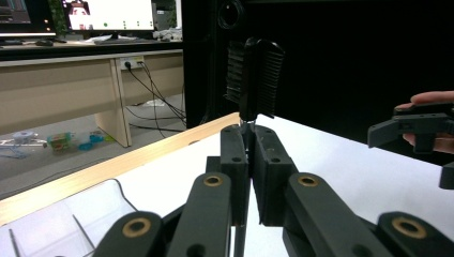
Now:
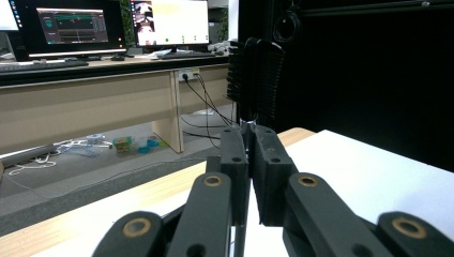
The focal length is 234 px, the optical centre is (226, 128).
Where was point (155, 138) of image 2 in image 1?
[100, 133]
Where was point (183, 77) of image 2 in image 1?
[126, 66]
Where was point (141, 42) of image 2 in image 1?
[74, 26]
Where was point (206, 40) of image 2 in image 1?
[150, 26]
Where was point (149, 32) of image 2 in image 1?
[83, 15]
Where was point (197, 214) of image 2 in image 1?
on the gripper
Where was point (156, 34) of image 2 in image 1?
[92, 18]
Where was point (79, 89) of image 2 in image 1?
out of view
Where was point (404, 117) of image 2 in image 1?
[338, 101]
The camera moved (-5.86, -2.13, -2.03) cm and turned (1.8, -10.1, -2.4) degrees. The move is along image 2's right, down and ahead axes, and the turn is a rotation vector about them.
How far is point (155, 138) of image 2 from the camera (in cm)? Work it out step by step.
Match in image 1: (100, 133)
Lens distortion: small
Corrected for the turn = (100, 133) rotated by (-1.8, 10.1, 2.4) degrees = (149, 136)
Disparity in x = 149 - 155 = -6 px, too small to triangulate
Depth: about 202.7 cm
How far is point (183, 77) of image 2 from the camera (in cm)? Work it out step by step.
Match in image 1: (126, 66)
Lens distortion: small
Corrected for the turn = (126, 66) rotated by (-1.8, 10.1, 2.4) degrees = (175, 74)
Disparity in x = 175 - 183 = -8 px, too small to triangulate
Depth: about 159.4 cm
